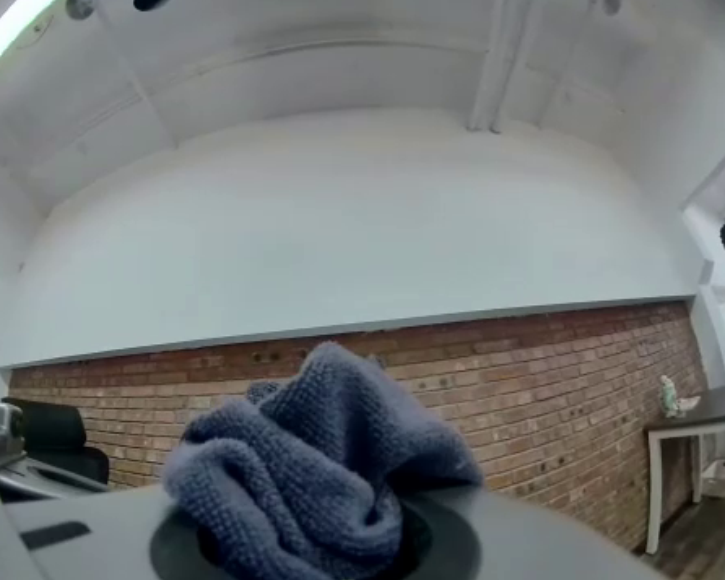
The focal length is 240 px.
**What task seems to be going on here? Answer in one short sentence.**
A robot seems to be handling a crumpled piece of fabric.

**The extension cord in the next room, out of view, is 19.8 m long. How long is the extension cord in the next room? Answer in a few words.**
19.8 m long

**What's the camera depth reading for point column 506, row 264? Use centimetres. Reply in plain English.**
Depth: 104.1 cm.

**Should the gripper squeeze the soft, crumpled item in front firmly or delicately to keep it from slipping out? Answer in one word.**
Firmly

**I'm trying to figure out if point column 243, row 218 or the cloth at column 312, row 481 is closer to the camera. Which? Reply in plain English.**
The cloth at column 312, row 481 is closer.

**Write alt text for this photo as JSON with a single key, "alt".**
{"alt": "A crumpled blue-grey cloth close to the camera, with a brick and white wall behind it."}

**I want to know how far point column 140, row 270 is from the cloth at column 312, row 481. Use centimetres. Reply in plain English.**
Roughly 143.6 cm.

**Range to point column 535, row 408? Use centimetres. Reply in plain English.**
Estimated at 86.6 cm.

